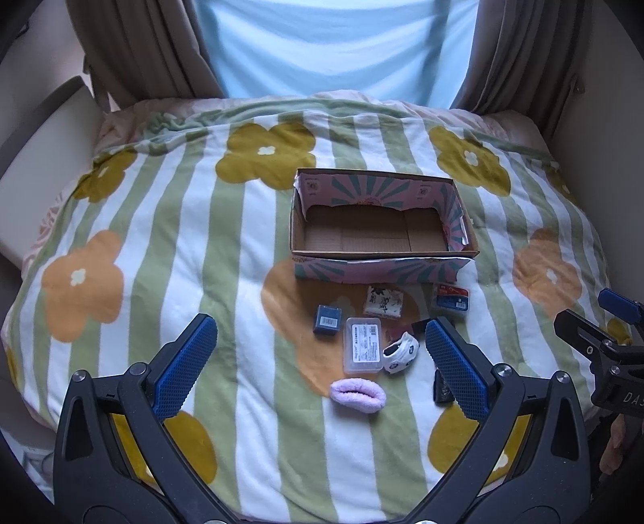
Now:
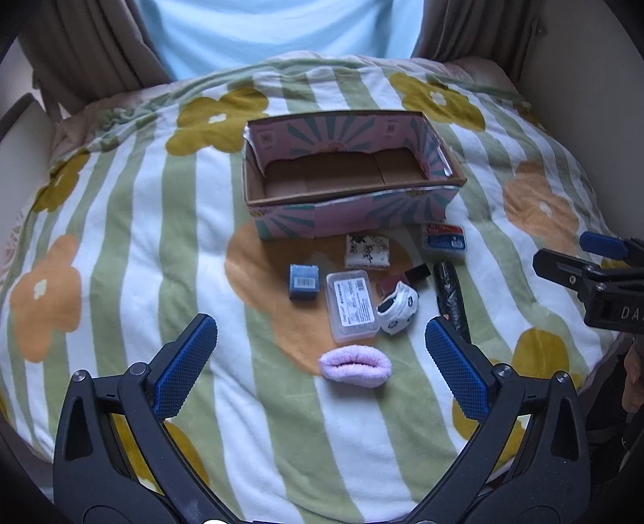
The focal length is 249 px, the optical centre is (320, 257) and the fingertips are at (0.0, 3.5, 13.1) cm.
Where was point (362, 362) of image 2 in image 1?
[364, 393]
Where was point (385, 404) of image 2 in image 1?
[375, 428]
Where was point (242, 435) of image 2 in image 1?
[254, 435]
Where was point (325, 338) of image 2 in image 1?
[337, 369]
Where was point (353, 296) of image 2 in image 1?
[366, 338]
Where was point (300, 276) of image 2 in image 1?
[325, 316]
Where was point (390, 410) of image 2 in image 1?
[378, 434]
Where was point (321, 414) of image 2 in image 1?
[323, 428]
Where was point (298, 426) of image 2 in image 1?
[302, 435]
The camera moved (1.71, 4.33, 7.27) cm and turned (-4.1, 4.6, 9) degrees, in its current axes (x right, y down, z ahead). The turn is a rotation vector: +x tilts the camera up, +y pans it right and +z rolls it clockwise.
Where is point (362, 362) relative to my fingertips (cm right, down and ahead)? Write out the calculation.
Match in image 1: (364, 393)
Lens distortion: too large to triangulate
Estimated depth ≈ 28.6 cm
Right of the camera ≈ 5.3 cm
Down from the camera ≈ 13.0 cm
Offset = (right, down, depth) - fingertips = (5.3, 13.0, 28.6) - (0.0, 3.5, 13.1) = (5.3, 9.5, 15.5) cm
If I closed now, would that point be between the fingertips? no
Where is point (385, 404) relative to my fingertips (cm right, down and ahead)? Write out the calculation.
Match in image 1: (375, 428)
Lens distortion: too large to triangulate
Estimated depth ≈ 28.2 cm
Right of the camera ≈ 8.8 cm
Down from the camera ≈ 19.5 cm
Offset = (right, down, depth) - fingertips = (8.8, 19.5, 28.2) - (0.0, 3.5, 13.1) = (8.8, 16.0, 15.1) cm
If I closed now, would that point be between the fingertips? no
